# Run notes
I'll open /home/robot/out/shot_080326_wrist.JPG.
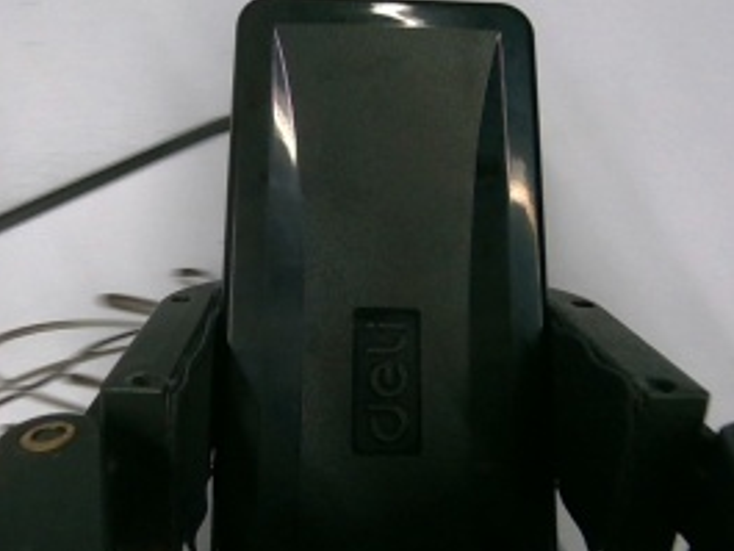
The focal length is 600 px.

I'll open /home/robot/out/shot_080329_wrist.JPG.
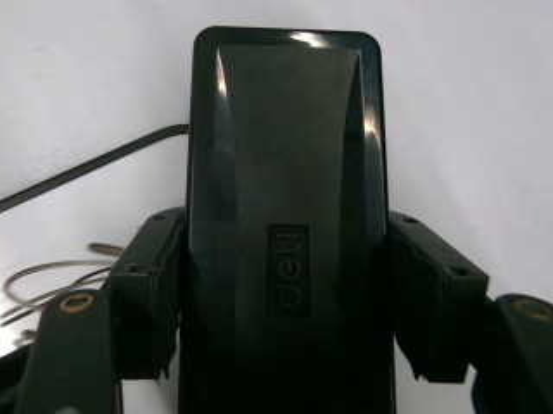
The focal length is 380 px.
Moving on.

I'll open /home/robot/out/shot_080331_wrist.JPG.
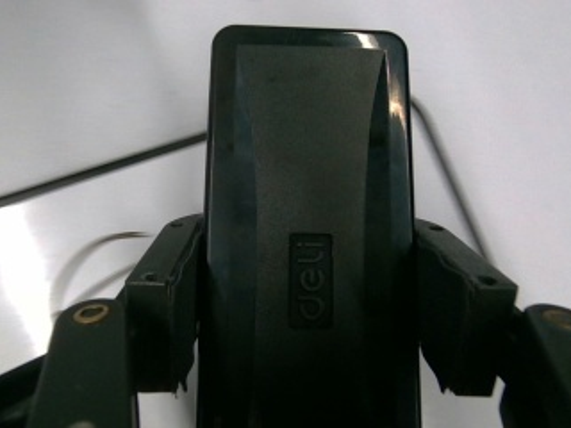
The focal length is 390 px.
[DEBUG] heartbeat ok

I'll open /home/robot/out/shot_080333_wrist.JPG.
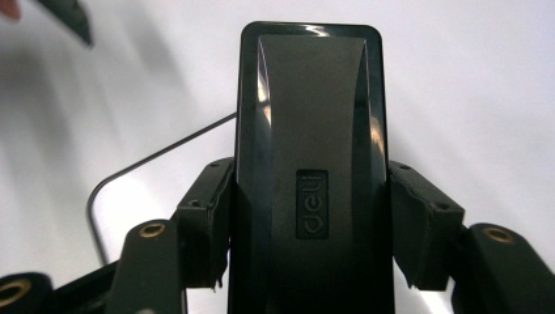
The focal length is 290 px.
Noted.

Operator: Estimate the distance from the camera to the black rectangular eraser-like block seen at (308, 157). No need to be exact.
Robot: 8 centimetres
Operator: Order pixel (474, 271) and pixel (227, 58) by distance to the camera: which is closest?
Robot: pixel (474, 271)
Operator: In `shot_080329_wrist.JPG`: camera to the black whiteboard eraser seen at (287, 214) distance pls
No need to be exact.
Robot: 8 centimetres
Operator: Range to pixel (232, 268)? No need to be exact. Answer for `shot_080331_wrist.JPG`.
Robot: 8 centimetres
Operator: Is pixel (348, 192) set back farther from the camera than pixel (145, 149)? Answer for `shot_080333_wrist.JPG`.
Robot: nope
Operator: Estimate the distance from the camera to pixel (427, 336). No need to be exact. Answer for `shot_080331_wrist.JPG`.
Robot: 8 centimetres
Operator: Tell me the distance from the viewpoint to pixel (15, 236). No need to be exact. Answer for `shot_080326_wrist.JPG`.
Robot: 11 centimetres
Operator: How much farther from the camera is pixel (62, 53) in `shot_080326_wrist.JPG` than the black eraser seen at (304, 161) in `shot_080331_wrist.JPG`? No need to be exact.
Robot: 4 centimetres
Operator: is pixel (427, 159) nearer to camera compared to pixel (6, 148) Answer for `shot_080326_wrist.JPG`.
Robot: yep
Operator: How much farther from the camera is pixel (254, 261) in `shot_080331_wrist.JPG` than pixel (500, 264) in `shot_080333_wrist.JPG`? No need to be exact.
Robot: 3 centimetres
